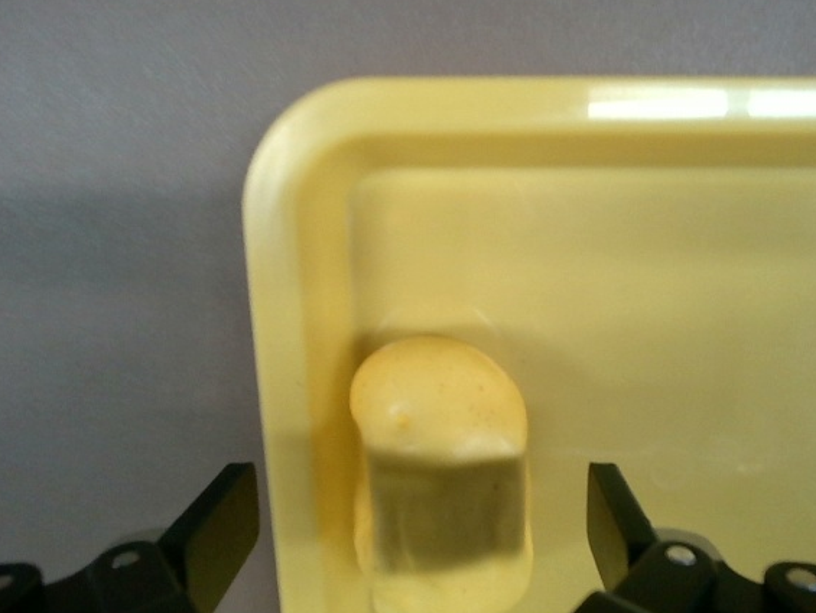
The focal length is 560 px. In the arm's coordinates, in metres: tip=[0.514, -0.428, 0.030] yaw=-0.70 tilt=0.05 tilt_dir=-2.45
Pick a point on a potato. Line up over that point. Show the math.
Potato: at (433, 412)
Where the gripper would land: (424, 496)
Gap right in the picture ≈ 0.004 m
Gap up in the picture ≈ 0.027 m
Picture right, in the arm's axes = (cos(yaw), sin(yaw)) = (cos(-0.70), sin(-0.70)) = (0.765, -0.644)
Picture up, in the arm's axes = (-sin(yaw), cos(yaw)) = (0.644, 0.765)
Move = gap right · picture right + gap up · picture up = 0.004 · (0.765, -0.644) + 0.027 · (0.644, 0.765) = (0.020, 0.018) m
New position = tip + move = (0.514, -0.428) + (0.020, 0.018) = (0.534, -0.410) m
Length of the move = √(0.020² + 0.018²) = 0.027 m
Lined up to begin with (within 0.02 m)? 0.027 ≥ 0.02, so no
